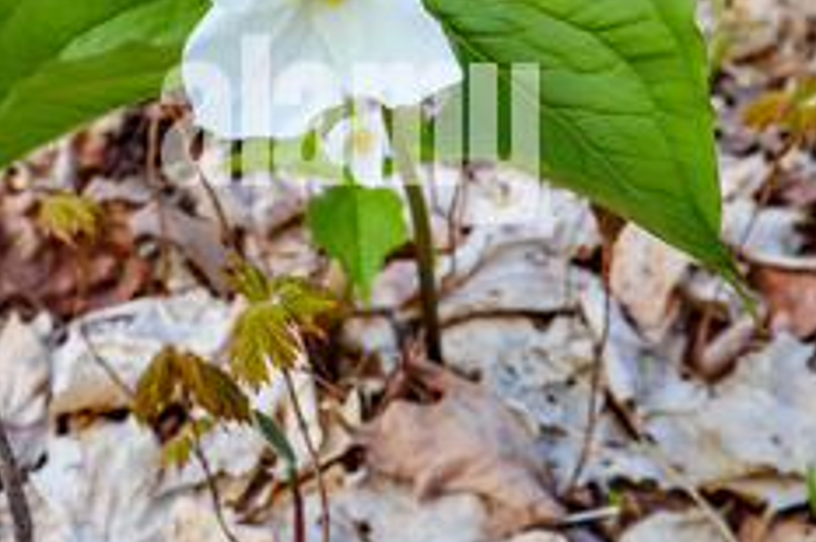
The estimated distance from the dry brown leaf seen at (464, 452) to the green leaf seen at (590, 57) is 0.189 m.
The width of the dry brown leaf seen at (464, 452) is 0.042 m.
